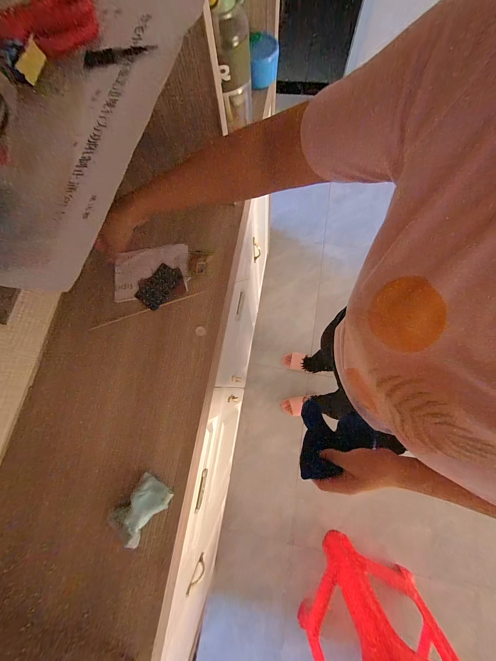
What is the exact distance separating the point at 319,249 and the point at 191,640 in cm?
181.4

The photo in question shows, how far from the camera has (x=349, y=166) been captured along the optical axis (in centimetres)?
23.6

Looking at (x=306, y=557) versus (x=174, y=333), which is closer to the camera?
(x=174, y=333)

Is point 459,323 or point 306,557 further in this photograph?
point 306,557

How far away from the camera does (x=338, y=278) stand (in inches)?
61.13

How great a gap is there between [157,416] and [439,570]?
1.611m

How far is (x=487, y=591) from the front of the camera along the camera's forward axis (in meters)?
1.076

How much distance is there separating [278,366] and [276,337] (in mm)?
178

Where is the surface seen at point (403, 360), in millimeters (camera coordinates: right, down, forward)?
(141, 27, 215)

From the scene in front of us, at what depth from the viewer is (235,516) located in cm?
129.3

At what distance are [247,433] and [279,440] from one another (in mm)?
191

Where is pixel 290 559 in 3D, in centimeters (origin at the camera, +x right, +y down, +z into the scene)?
(22.2, 119.3, 123.3)

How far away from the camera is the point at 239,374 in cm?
121.7

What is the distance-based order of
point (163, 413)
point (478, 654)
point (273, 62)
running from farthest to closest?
1. point (478, 654)
2. point (273, 62)
3. point (163, 413)

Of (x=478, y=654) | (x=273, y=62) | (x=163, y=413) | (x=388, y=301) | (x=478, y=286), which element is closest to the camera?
(x=478, y=286)

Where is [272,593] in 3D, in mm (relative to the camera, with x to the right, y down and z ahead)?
(118, 1295, 1166)

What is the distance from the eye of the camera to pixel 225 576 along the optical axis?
3.809ft

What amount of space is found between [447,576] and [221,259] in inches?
68.73

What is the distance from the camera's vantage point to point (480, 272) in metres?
0.155

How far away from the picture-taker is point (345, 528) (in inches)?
47.46

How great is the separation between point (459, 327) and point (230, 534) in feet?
5.077

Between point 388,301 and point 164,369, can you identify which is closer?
point 388,301

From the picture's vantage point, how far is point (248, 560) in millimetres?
1230
